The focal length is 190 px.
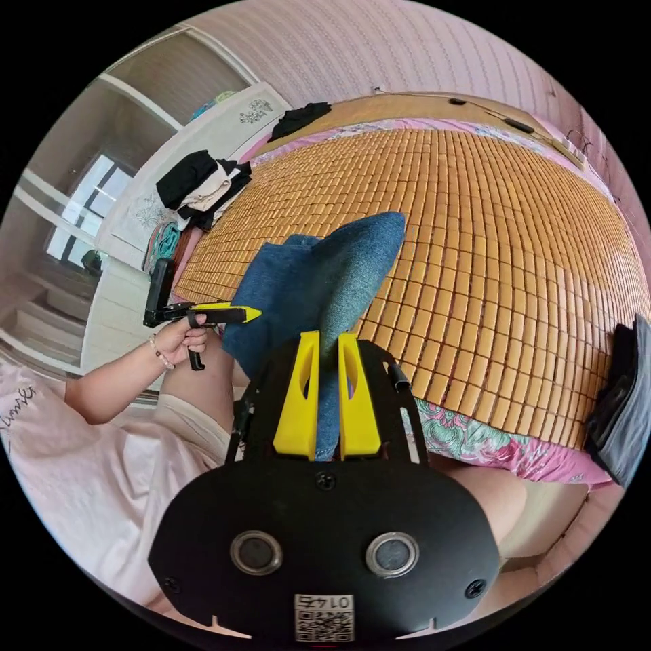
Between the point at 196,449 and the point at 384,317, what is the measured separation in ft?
1.401

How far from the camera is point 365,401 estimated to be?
2.94 inches

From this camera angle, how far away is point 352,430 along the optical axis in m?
0.064

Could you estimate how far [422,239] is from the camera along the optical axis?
323 mm

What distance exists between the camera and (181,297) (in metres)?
0.716

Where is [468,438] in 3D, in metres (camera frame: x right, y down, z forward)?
(0.220, 0.164, 0.222)

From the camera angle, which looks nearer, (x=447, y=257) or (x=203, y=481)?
(x=203, y=481)

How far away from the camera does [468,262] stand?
0.277 meters

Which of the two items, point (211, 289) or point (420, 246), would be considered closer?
point (420, 246)

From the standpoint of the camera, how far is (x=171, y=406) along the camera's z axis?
13.12 inches

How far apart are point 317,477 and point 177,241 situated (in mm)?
1077

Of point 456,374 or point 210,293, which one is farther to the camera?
point 210,293

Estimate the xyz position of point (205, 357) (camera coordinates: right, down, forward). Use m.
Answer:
(-0.342, 0.069, 0.478)

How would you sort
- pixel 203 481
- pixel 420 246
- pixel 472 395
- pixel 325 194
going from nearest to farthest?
pixel 203 481 < pixel 472 395 < pixel 420 246 < pixel 325 194

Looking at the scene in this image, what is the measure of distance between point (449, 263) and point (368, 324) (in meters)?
0.189

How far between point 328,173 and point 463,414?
0.754 m

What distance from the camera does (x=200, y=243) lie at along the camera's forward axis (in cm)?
80.3

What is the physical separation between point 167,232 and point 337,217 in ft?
2.727

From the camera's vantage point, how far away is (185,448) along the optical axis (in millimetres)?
246

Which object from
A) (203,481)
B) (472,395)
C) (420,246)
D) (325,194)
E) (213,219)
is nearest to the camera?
(203,481)

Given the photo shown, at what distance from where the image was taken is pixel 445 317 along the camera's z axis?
27.5 centimetres

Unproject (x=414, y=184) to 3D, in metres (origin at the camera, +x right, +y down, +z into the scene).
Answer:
(0.224, -0.374, 0.370)

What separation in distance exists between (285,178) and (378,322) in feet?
2.432
